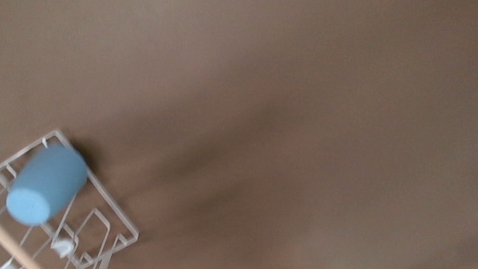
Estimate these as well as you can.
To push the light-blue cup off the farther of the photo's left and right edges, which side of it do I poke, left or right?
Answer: left
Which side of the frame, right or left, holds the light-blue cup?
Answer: left
